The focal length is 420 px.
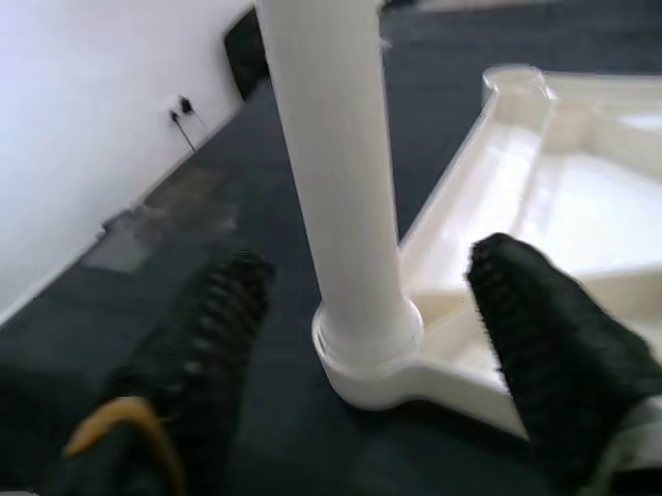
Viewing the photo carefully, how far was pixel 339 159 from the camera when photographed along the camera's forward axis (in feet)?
0.481

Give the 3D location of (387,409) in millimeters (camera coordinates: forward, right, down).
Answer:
(213, 27, 86)

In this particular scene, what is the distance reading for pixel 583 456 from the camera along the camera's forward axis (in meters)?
0.062

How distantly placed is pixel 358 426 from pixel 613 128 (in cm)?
27.4

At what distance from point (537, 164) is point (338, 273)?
0.221 metres

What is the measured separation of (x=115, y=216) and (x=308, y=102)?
0.331 metres

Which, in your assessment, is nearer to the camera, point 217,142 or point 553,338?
point 553,338

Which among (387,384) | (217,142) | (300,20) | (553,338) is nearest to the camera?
(553,338)

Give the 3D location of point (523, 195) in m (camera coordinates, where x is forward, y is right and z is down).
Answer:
(0.296, 0.133, -0.031)

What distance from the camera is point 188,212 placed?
0.385 m

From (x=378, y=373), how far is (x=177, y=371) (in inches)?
5.92

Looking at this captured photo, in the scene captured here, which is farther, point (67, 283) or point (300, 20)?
point (67, 283)

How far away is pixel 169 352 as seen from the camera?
65mm

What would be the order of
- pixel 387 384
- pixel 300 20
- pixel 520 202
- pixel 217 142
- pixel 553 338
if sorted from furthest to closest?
1. pixel 217 142
2. pixel 520 202
3. pixel 387 384
4. pixel 300 20
5. pixel 553 338

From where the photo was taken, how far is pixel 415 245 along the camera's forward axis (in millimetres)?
258

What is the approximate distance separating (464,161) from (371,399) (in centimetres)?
19.5

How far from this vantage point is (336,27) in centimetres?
12.3

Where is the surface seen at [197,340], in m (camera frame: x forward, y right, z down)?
(0.068, -0.022, 0.016)

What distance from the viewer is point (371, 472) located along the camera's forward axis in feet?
0.632

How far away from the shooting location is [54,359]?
0.893 ft

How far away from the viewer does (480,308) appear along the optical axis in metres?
0.091

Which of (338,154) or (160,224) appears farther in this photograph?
(160,224)
